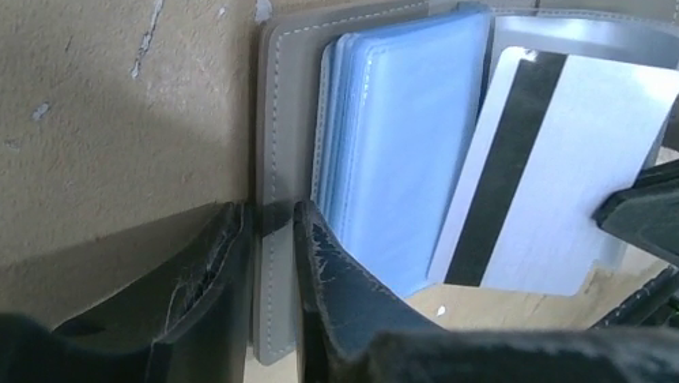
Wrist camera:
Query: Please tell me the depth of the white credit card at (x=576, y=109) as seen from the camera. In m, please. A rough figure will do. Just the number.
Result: 0.17
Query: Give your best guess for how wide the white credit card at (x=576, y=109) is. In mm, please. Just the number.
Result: 47
